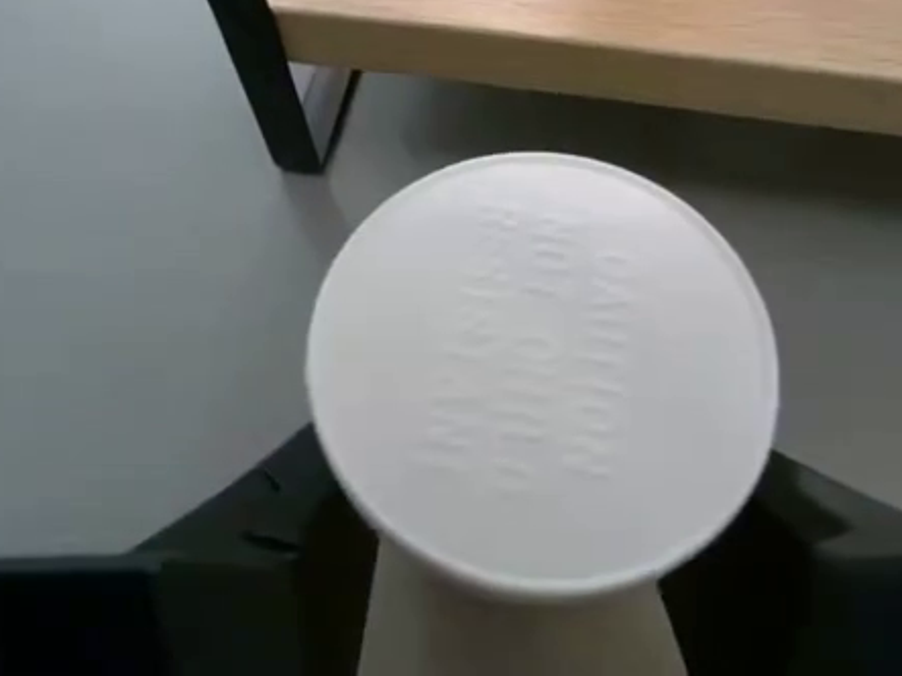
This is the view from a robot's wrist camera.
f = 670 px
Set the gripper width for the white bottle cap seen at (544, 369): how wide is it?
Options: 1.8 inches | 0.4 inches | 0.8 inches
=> 1.8 inches
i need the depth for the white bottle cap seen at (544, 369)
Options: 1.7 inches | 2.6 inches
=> 2.6 inches
